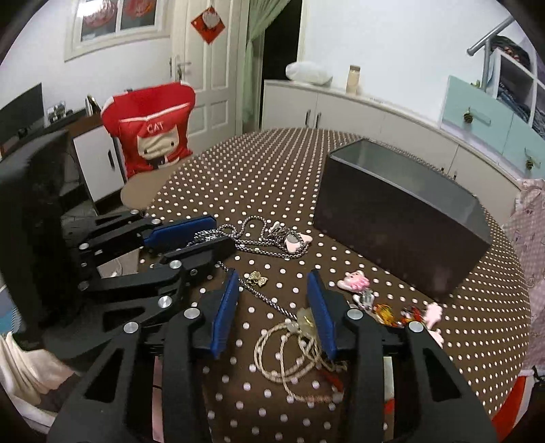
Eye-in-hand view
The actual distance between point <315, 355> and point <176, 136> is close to ninety-eight centimetres.
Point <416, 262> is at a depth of thirteen centimetres.
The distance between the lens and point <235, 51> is one hundred sixty-three centimetres.
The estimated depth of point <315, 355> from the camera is ten centimetres.
